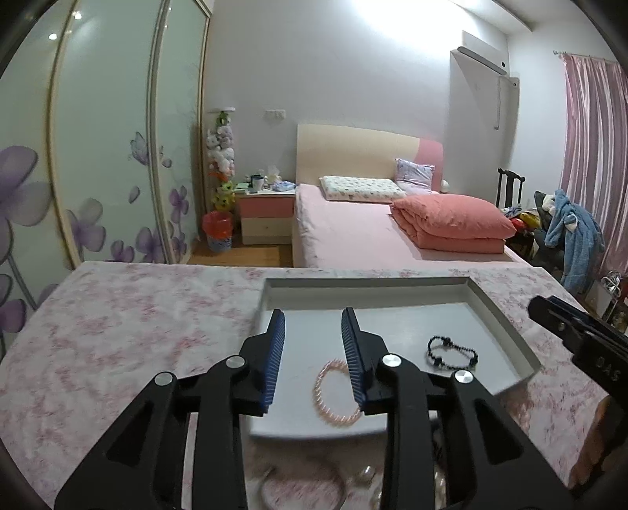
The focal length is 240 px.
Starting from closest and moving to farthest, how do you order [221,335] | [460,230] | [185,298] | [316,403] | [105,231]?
[316,403] → [221,335] → [185,298] → [105,231] → [460,230]

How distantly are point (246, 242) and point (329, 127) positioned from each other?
1242 millimetres

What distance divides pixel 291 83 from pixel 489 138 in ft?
7.653

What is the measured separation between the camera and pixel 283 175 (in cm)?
212.6

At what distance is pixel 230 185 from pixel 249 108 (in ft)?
2.391

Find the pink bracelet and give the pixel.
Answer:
(334, 396)

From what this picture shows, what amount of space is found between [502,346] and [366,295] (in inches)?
8.63

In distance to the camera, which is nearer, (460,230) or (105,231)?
(105,231)

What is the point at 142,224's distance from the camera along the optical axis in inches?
44.36

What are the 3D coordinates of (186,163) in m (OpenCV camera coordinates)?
(-1.007, -0.727, 1.636)

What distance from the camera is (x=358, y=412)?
183 millimetres

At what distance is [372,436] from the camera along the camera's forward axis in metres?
0.149

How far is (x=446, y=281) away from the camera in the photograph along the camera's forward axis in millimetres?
341

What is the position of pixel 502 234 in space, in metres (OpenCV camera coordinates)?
(1.123, -0.125, 1.108)

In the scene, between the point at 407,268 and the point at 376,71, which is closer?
the point at 407,268

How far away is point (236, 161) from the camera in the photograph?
2.011 meters

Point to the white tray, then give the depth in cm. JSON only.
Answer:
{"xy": [406, 329], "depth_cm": 28.5}

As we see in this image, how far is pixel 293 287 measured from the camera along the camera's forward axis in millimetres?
319

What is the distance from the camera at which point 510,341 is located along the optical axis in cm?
23.1
